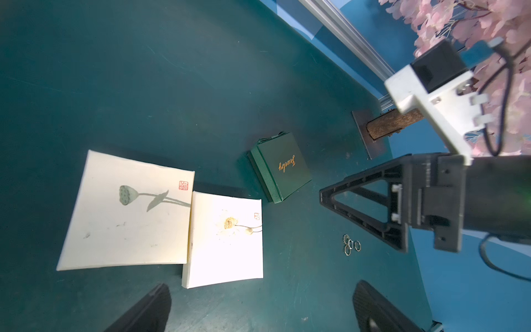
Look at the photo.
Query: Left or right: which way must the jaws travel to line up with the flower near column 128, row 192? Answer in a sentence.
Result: To center on the flower near column 128, row 192, the arm must translate left.
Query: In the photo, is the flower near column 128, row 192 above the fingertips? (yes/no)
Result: Yes.
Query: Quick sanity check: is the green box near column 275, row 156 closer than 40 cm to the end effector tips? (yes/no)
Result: Yes
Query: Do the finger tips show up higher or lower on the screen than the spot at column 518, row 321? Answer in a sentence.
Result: The finger tips are higher in the photo.
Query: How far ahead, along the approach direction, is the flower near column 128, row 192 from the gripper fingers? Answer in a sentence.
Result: Ignoring sideways offset, the flower near column 128, row 192 is ahead of the fingertips along the tool axis by 75 mm.
